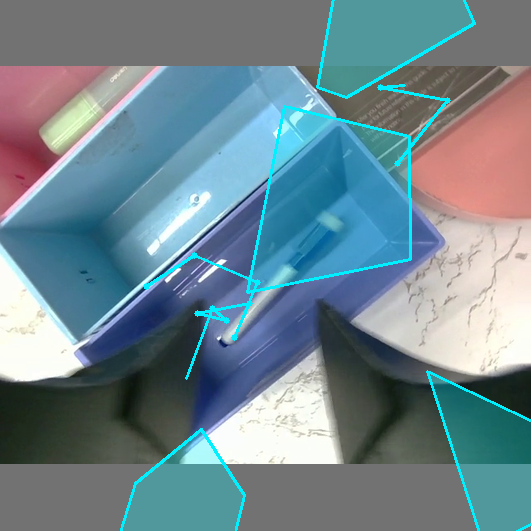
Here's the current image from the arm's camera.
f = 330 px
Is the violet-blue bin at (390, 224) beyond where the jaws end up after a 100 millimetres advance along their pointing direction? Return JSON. {"value": false}
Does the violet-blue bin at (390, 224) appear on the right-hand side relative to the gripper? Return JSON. {"value": true}
